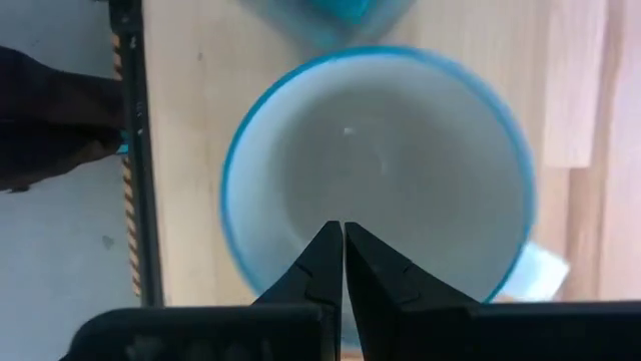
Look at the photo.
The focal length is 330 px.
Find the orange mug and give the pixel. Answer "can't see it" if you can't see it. can't see it
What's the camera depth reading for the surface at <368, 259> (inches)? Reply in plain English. The distance between the lens and the surface at <368, 259> is 3.1 in.
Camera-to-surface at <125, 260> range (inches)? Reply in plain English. Judging by eye, the surface at <125, 260> is 43.9 in from the camera.
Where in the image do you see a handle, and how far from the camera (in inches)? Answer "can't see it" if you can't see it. <546, 271>, 9.3 in
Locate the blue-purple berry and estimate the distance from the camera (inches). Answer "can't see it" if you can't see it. can't see it
